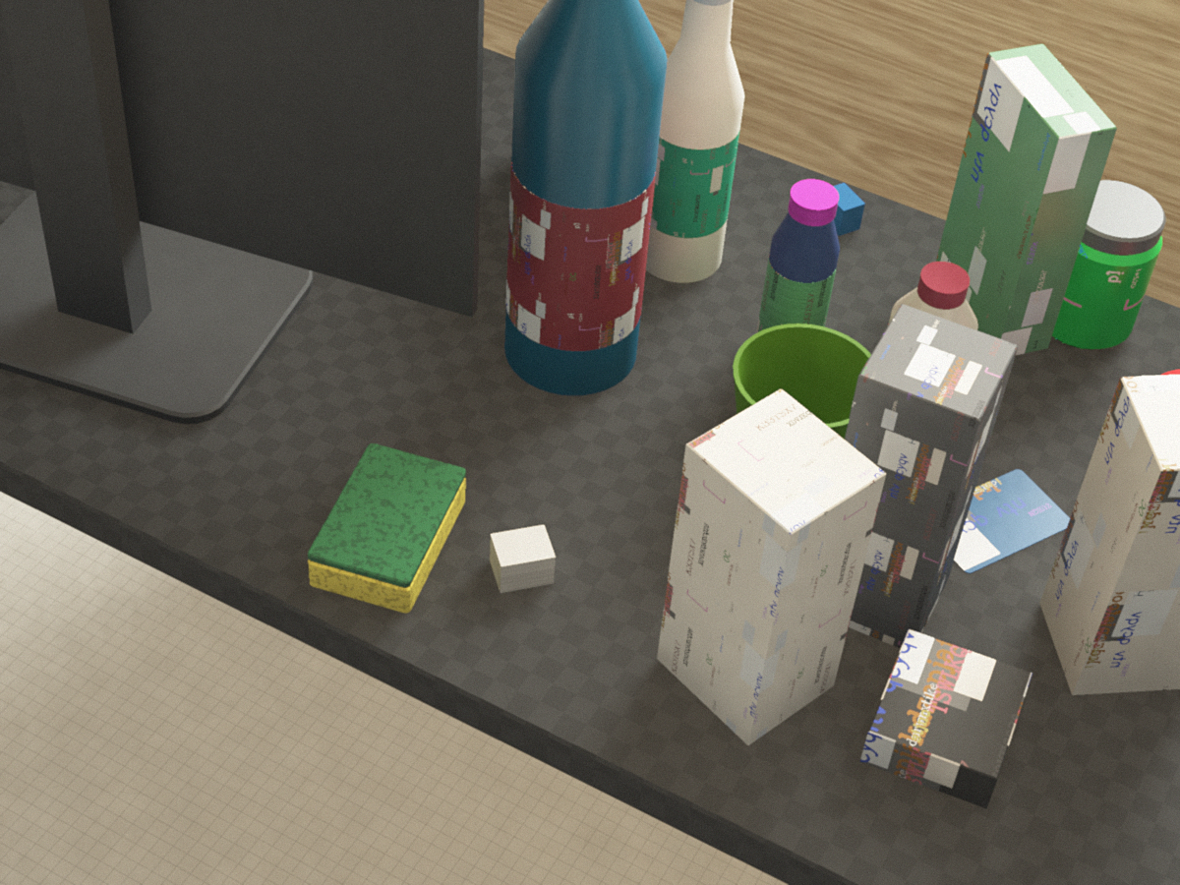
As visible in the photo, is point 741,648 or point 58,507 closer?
point 741,648

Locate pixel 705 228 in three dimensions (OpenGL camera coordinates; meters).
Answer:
(0.078, 0.145, -1.300)

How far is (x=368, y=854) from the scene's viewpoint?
6.371 ft

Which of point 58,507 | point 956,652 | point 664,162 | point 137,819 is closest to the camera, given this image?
point 956,652

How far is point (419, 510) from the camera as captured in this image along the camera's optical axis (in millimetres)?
1130

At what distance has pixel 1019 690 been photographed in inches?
41.89

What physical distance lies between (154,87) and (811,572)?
0.48 meters

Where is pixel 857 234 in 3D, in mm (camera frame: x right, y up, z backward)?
(193, 149, -1380)

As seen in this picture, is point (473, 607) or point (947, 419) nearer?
point (947, 419)

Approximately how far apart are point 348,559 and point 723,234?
1.256 ft

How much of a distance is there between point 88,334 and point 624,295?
351 millimetres

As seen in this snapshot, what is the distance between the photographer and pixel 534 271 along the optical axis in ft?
3.88

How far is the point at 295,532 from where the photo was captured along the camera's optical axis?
115.2 cm

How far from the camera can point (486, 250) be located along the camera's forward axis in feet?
4.41

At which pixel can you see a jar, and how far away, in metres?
(1111, 267), 1.249 metres

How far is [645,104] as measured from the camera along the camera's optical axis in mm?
1099

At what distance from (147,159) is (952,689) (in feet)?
1.88

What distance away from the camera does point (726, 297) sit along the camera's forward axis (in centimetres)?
132.4
